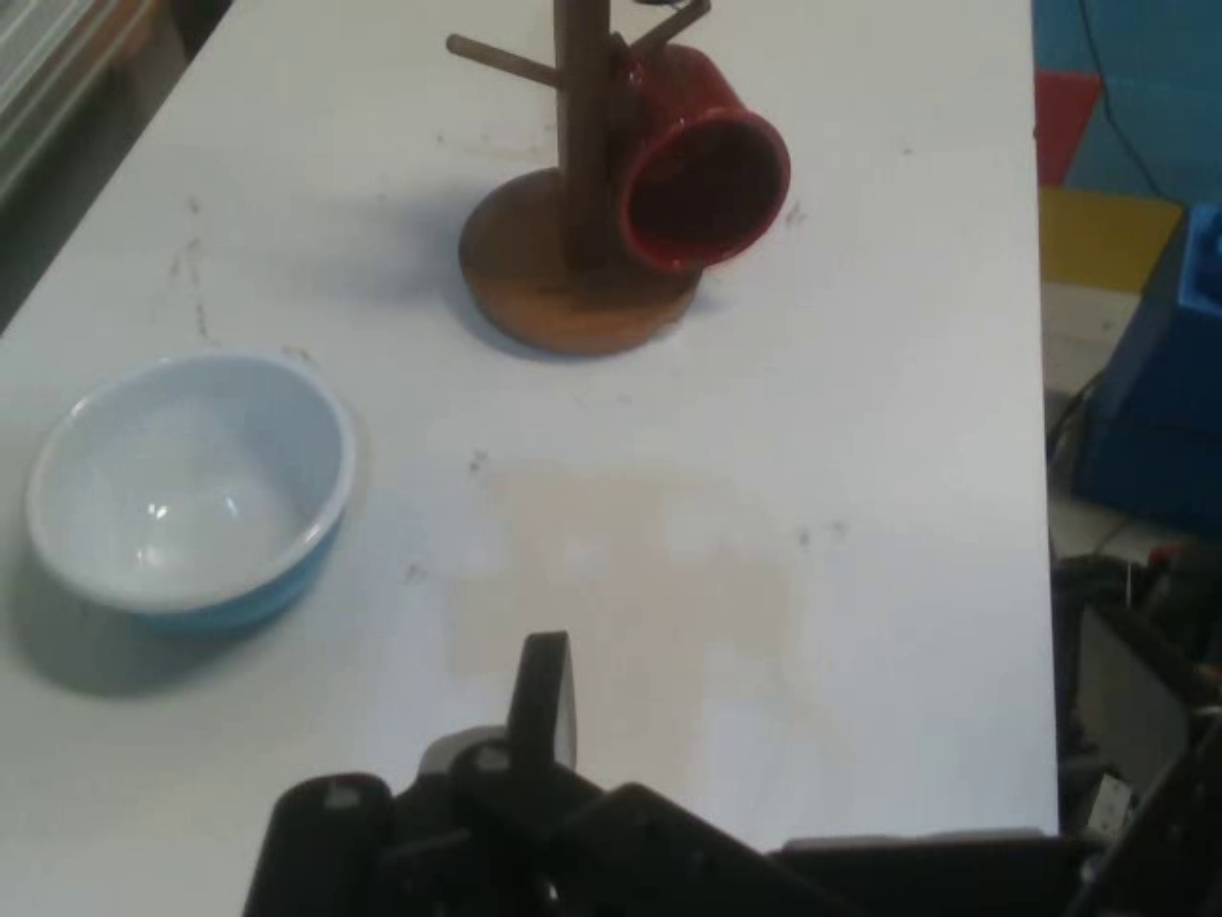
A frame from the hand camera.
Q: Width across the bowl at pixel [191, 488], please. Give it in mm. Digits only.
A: 142
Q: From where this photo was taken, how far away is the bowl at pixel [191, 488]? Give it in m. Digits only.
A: 0.584
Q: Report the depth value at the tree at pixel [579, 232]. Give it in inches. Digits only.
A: 26.2
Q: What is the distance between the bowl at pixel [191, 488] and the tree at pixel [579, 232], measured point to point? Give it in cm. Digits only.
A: 25.4
